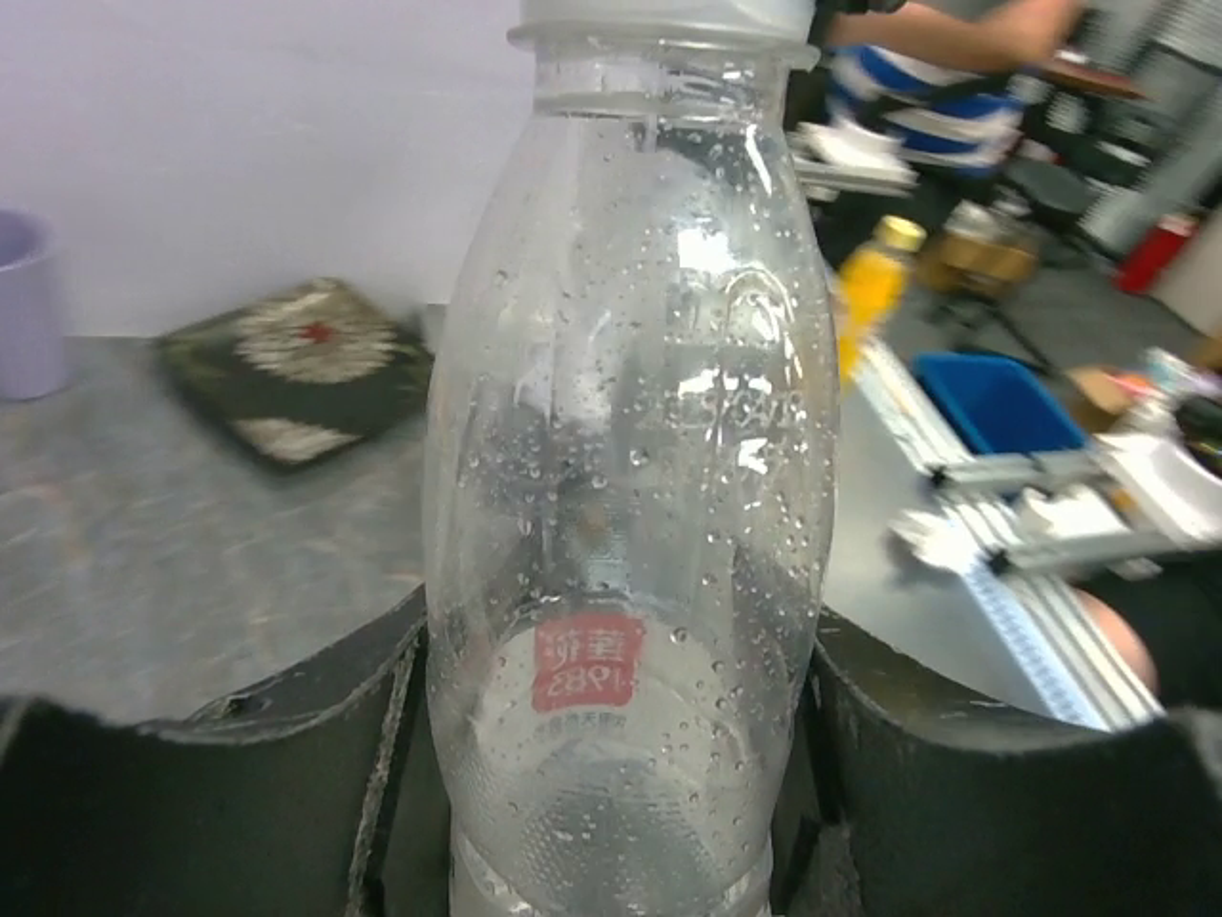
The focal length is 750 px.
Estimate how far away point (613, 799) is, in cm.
8.4
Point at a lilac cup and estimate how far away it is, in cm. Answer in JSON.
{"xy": [31, 333], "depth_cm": 55.4}
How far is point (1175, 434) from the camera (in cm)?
84.6
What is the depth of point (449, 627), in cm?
9.0
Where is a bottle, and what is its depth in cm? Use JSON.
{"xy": [631, 486], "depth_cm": 7.9}
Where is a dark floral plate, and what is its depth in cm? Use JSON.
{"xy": [302, 373], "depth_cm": 67.2}
